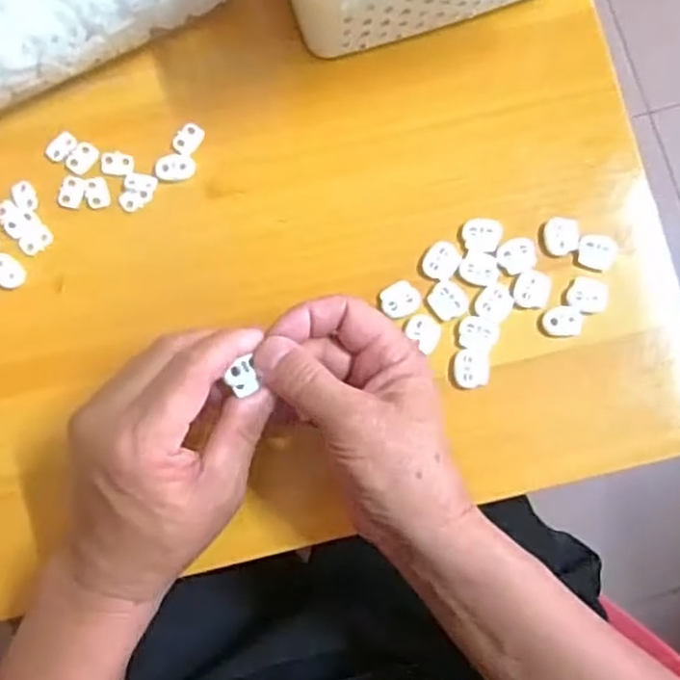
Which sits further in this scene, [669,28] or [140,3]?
[669,28]

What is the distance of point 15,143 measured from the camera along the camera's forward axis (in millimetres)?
435

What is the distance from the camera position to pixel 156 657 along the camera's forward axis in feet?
1.506

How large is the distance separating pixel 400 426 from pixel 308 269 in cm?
13.5

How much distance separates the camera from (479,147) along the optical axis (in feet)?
1.437

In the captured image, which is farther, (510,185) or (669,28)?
(669,28)

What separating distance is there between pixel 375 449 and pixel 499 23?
0.939 feet

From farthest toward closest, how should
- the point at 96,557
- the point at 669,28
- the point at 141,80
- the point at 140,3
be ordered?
the point at 669,28
the point at 141,80
the point at 140,3
the point at 96,557

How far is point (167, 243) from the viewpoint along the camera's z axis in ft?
1.403

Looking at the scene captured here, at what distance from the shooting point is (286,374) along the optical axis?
1.112 feet

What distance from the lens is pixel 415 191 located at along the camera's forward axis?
0.433 metres

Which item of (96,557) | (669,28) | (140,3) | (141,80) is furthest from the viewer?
(669,28)

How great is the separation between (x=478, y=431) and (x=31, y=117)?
32.8cm

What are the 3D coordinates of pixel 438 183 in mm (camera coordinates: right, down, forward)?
(60, -95, 434)

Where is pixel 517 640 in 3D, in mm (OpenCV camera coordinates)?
(81, 137, 328)

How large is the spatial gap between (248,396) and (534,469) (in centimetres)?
17.9

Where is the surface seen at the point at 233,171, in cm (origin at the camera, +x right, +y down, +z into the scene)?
(-6.4, -10.1, 43.3)

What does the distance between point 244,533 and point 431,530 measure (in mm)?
136

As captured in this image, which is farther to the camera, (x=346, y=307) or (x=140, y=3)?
(x=140, y=3)

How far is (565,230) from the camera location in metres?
0.425

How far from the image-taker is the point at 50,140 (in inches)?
17.09

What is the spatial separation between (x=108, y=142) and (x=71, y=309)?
10.4 centimetres

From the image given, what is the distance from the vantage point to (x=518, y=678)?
0.337 metres
